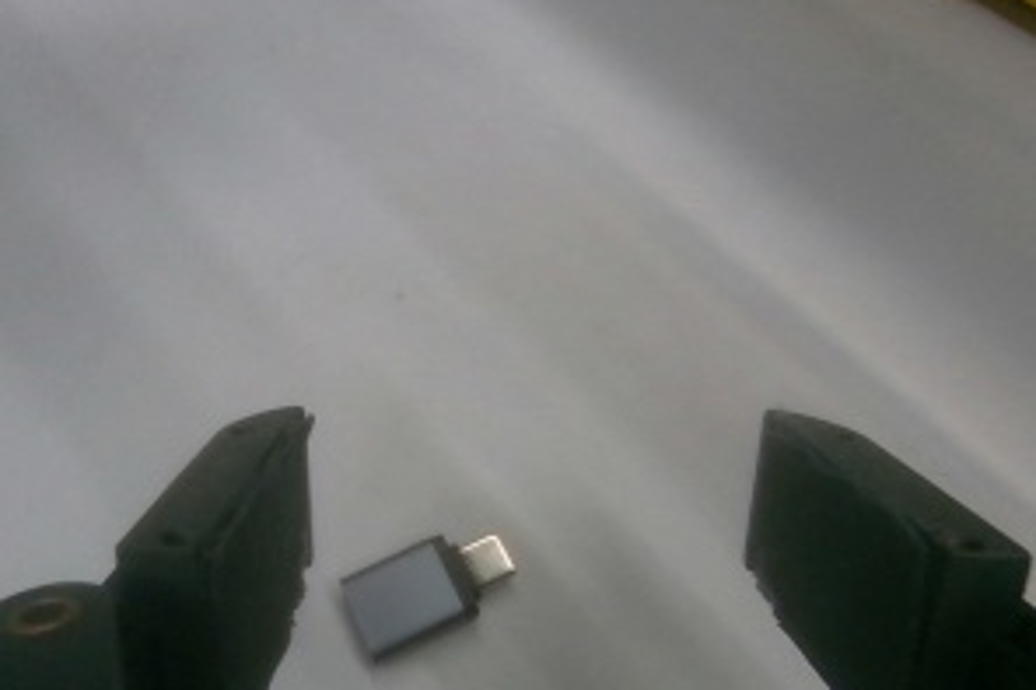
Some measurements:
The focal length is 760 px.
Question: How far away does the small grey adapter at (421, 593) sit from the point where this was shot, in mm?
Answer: ~119 millimetres

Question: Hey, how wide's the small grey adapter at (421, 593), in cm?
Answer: ~1.3 centimetres

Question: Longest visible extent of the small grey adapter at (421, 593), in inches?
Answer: ~1.1 inches

